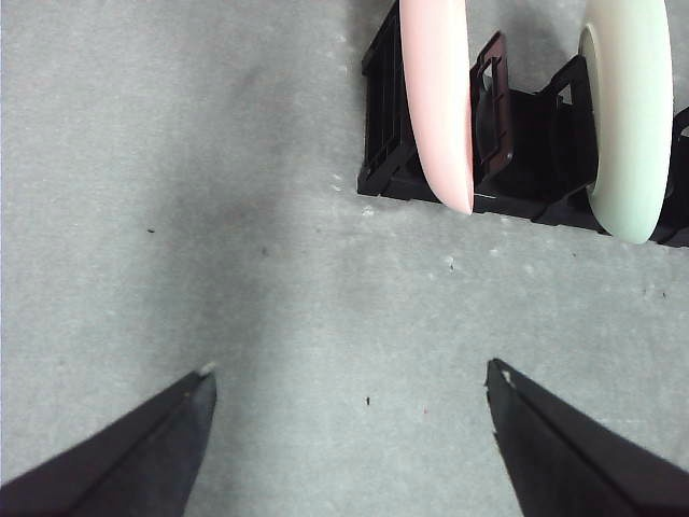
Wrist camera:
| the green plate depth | 0.28 m. |
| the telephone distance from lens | Not in frame. |
